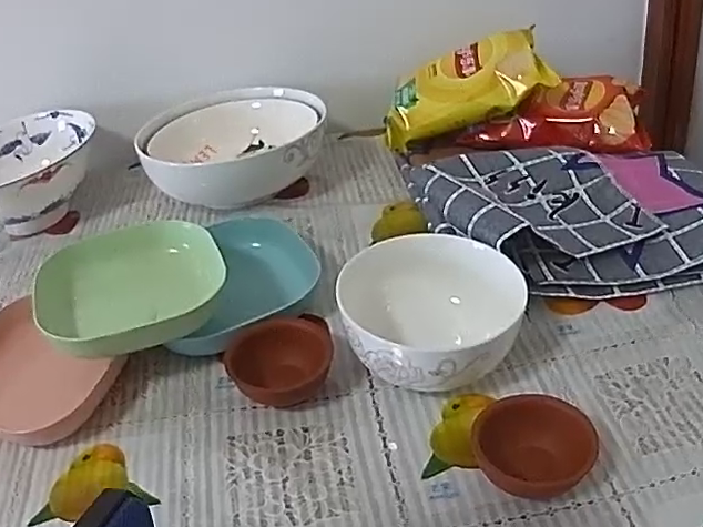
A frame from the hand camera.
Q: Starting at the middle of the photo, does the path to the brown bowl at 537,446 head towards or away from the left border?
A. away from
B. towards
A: A. away from
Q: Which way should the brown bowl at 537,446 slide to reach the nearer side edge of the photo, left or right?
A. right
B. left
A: A. right
